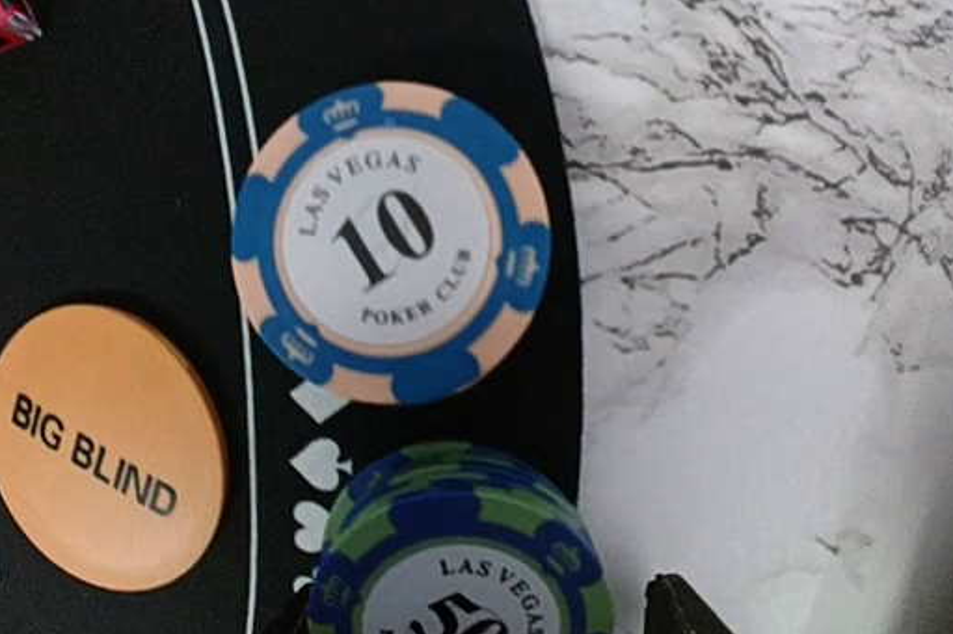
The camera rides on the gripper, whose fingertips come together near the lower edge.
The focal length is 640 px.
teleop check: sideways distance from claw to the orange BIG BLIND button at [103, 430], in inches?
left by 2.5 inches
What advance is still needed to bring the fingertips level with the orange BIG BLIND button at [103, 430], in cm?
0.9 centimeters
